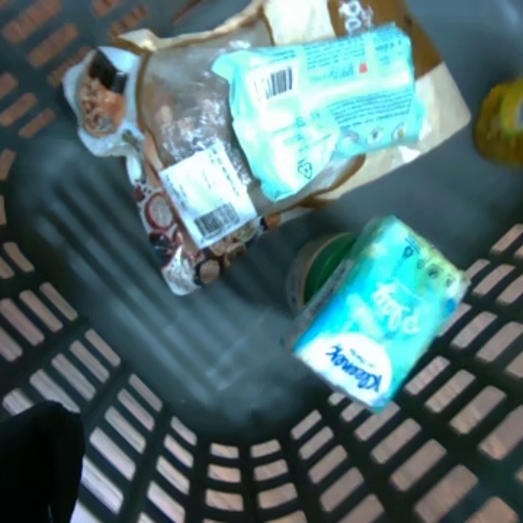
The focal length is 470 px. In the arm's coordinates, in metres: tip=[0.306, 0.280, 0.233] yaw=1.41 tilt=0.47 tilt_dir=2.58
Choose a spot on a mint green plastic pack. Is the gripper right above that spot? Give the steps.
Mint green plastic pack: pixel (324, 103)
Where the gripper would land: (232, 306)
Offset right in the image ≈ 0.048 m
Offset up in the image ≈ 0.118 m
Image right, in the arm's axes = (cos(yaw), sin(yaw)) = (cos(1.41), sin(1.41)) = (0.160, 0.987)
Image up, in the arm's axes = (-sin(yaw), cos(yaw)) = (-0.987, 0.160)
Move = offset right · image right + offset up · image up = 0.048 · (0.160, 0.987) + 0.118 · (-0.987, 0.160) = (-0.109, 0.066) m
Target = tip + move = (0.306, 0.280) + (-0.109, 0.066) = (0.197, 0.346) m
Length of the move = √((-0.109)² + 0.066²) = 0.127 m
Lined up (within 0.02 m)? 0.127 ≥ 0.02, so no
